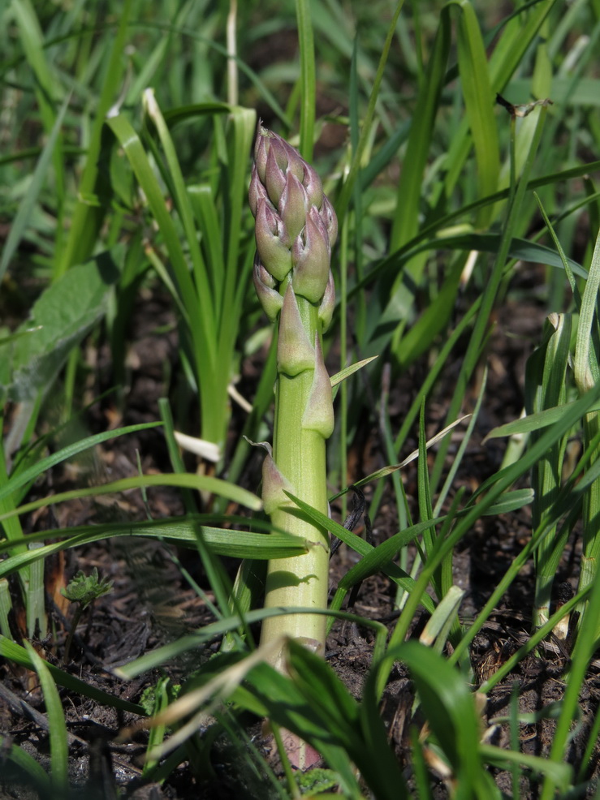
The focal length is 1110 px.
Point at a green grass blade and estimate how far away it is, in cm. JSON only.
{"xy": [421, 140], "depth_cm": 36.2}
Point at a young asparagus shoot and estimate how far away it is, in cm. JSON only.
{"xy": [298, 369], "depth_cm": 27.6}
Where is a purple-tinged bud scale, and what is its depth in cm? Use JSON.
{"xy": [319, 397], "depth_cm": 27.5}
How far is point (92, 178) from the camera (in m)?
0.39
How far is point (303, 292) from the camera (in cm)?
28.0
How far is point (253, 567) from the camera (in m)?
0.29
